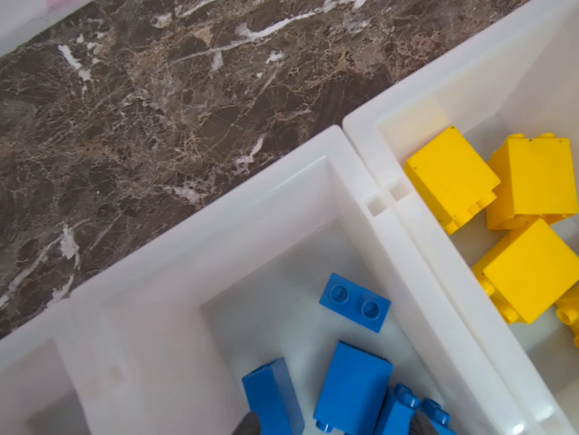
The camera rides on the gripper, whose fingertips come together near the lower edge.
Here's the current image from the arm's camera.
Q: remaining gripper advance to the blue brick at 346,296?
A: 6.2 centimeters
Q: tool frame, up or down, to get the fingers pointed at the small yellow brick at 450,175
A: Up
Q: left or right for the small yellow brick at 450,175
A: Right
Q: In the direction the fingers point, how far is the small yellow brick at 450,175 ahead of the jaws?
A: 10.0 centimeters
